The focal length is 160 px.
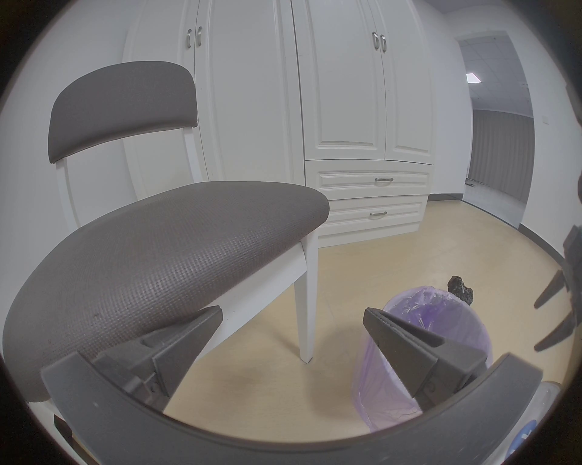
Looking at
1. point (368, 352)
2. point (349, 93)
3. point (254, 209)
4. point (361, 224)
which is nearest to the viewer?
point (254, 209)

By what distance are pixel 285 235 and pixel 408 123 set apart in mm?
926

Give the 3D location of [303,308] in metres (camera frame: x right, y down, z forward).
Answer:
(0.020, 0.118, 0.231)

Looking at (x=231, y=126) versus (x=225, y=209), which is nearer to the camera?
(x=225, y=209)

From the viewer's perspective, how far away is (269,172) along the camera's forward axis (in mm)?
611

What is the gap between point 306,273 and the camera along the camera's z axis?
0.19 metres

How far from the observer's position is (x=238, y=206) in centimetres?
12.8

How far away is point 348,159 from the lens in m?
0.62

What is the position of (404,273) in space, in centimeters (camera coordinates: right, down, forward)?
(50.9, 17.9, 59.7)

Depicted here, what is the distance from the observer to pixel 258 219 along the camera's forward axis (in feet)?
0.34

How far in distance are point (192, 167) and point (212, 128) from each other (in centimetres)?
26.9

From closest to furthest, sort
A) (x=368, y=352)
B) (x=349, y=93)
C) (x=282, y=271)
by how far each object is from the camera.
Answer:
(x=282, y=271) < (x=368, y=352) < (x=349, y=93)

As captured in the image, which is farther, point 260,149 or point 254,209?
point 260,149

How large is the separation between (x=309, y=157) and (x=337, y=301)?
1.867 ft

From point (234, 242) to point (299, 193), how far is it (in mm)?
90

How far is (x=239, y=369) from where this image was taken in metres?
0.33

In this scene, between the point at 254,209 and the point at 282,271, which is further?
the point at 282,271

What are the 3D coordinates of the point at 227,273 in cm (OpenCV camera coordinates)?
(-3.2, 2.0, 7.5)

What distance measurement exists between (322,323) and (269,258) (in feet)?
1.53

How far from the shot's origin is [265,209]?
0.12 m

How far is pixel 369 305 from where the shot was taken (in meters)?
0.49

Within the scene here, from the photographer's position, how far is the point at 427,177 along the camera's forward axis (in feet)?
2.31

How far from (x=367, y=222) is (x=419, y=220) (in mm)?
434
